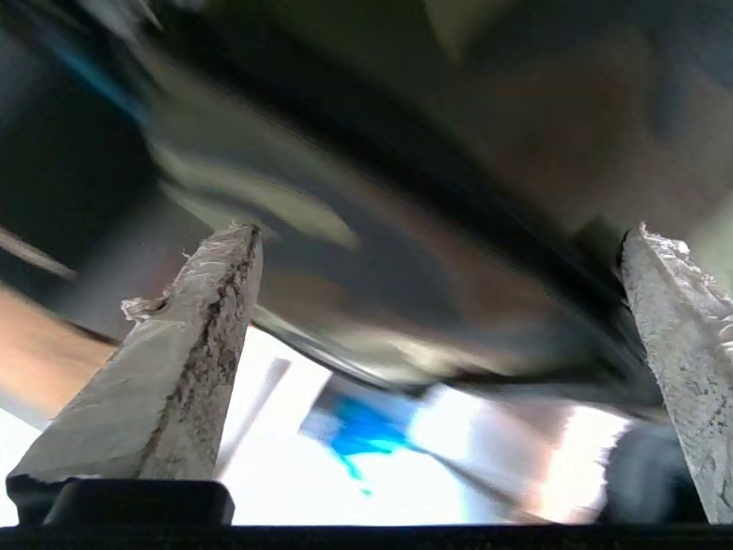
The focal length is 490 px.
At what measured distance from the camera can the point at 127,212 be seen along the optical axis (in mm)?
381

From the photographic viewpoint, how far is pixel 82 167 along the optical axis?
0.38 m

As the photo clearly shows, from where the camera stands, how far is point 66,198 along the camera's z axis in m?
0.37

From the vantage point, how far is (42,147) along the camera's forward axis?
0.37m

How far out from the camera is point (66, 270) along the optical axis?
1.194ft

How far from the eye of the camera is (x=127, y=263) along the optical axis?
0.39m

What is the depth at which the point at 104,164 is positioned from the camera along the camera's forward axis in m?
0.38

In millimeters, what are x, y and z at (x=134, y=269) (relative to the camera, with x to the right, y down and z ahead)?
(-182, -5, 399)

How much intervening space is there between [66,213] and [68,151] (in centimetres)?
4.8

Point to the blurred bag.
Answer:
(489, 152)

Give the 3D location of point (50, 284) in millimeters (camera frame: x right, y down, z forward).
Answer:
(-223, 7, 360)

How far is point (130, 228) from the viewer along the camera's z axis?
0.38m
